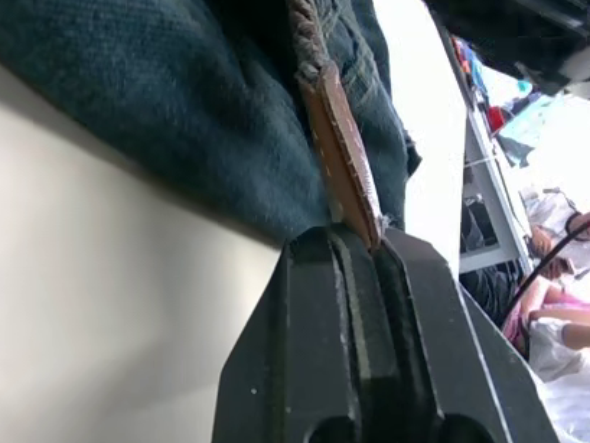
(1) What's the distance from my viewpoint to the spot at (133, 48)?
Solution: 3.8 in.
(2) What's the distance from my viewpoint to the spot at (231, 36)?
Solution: 4.9 in.
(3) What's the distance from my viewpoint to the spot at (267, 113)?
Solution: 5.1 in.
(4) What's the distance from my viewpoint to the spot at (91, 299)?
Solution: 3.7 in.
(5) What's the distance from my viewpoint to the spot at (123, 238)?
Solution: 4.1 in.
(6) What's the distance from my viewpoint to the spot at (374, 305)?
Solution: 2.8 in.
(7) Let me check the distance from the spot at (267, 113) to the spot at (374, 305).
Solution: 2.8 in.
